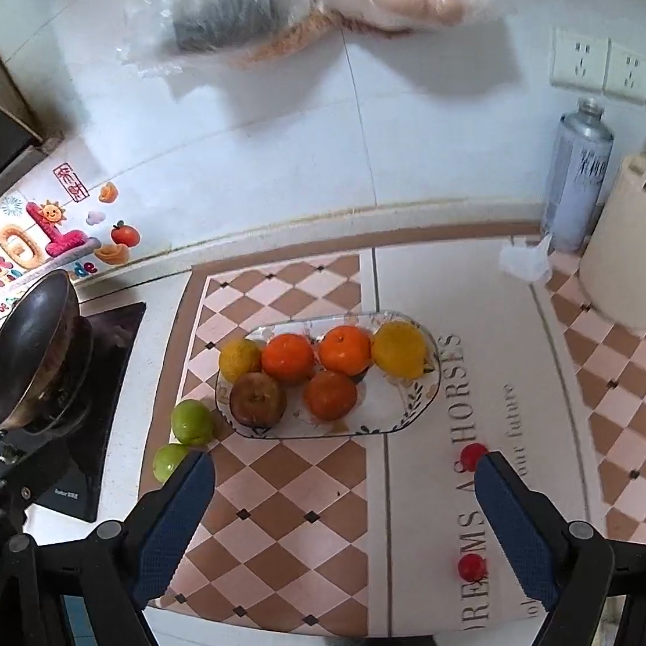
Query: If the arm reached for the image centre instead of the cream utensil holder at pixel column 637, row 291, which way would it be off from the cream utensil holder at pixel column 637, row 291, left or right?
(1) right
(2) left
Result: (2) left
Query: If the yellow lemon at pixel column 398, row 346 is pushed straight away from the spray can at pixel column 585, row 142, which way does the yellow lemon at pixel column 398, row 346 slide in the image, left or right?
(1) right
(2) left
Result: (2) left
Query: If you traced a finger across the picture starting from its right side, would it hit the spray can at pixel column 585, row 142 after the yellow lemon at pixel column 398, row 346?
(1) yes
(2) no
Result: (2) no
